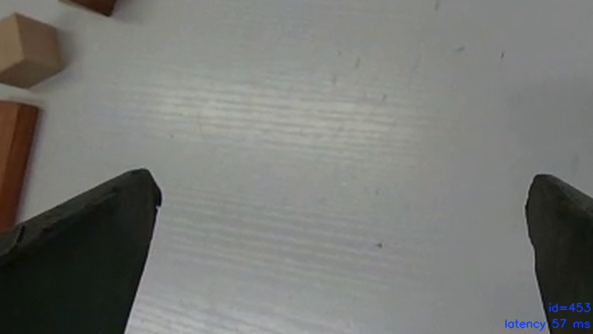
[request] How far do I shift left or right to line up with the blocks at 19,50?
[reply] left 18 centimetres
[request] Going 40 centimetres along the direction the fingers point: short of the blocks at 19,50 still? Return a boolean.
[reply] false
